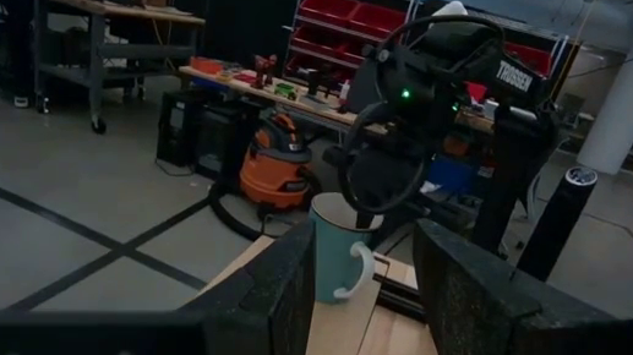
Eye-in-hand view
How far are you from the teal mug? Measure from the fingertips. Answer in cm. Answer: 36.5
